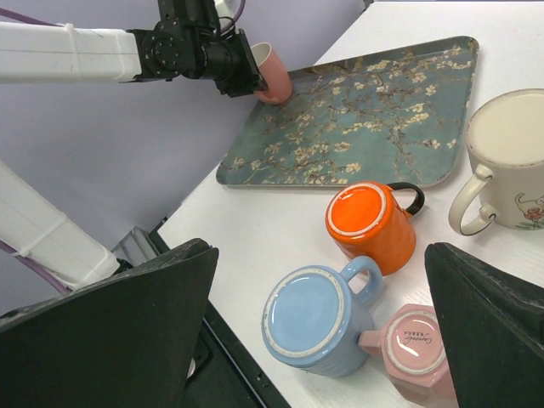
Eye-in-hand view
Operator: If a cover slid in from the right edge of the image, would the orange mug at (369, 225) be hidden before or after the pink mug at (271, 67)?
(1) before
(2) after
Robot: 1
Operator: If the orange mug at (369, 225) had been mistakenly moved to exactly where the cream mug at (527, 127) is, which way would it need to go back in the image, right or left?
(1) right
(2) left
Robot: 2
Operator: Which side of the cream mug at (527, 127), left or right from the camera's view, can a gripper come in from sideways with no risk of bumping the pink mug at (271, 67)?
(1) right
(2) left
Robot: 1
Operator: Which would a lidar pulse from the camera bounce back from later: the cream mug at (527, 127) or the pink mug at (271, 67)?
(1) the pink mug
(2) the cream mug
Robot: 1
